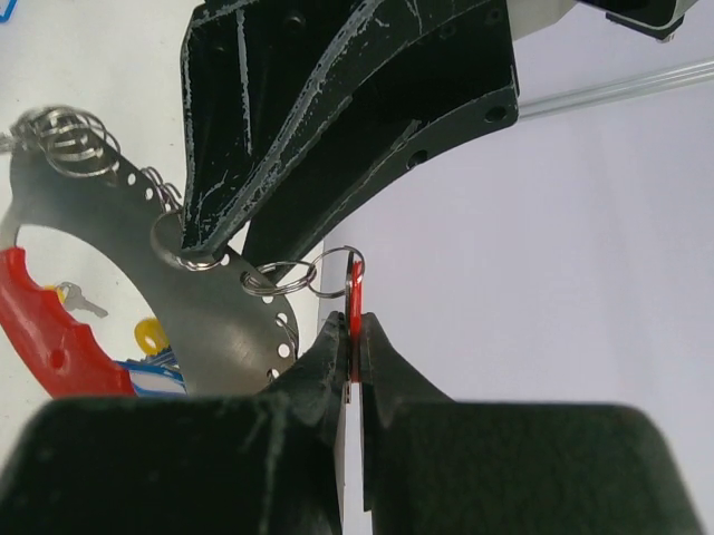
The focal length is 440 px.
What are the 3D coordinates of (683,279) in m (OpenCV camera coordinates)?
(0.509, 0.014, 0.674)

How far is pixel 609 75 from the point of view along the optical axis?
83.6 cm

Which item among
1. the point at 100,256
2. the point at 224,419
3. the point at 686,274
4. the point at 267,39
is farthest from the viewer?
the point at 686,274

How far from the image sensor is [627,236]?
73.1 centimetres

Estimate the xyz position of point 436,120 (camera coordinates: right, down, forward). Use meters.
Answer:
(0.028, -0.054, 0.155)

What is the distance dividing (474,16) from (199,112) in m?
0.097

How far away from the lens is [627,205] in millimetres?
752

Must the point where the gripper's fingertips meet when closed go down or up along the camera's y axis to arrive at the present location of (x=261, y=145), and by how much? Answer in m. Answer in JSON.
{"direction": "up", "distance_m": 0.056}

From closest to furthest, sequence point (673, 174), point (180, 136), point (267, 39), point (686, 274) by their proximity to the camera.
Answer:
point (267, 39), point (180, 136), point (686, 274), point (673, 174)

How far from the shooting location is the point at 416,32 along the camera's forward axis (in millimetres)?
127

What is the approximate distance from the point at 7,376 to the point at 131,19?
407mm

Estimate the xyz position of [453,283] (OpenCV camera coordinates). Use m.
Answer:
(0.177, 0.025, 0.814)

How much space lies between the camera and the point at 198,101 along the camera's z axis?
5.64 inches

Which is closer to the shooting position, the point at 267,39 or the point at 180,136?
the point at 267,39

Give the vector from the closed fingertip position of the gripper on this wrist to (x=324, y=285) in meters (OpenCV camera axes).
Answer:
(-0.071, 0.014, 0.760)

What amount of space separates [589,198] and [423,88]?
74.1 centimetres

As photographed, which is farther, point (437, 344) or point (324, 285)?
point (324, 285)

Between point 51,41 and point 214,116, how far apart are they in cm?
38.7

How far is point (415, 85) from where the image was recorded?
16.0 centimetres

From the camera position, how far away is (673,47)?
0.808 metres

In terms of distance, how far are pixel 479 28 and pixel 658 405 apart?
67.6 cm

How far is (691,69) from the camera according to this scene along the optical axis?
77.3 cm

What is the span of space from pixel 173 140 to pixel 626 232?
0.721 m

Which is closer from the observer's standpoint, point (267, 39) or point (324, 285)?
point (267, 39)

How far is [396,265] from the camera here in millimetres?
874

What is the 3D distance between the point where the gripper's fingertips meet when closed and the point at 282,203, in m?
0.052

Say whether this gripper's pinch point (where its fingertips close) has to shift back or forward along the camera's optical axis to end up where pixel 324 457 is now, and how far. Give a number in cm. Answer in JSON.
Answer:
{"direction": "back", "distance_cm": 9.7}
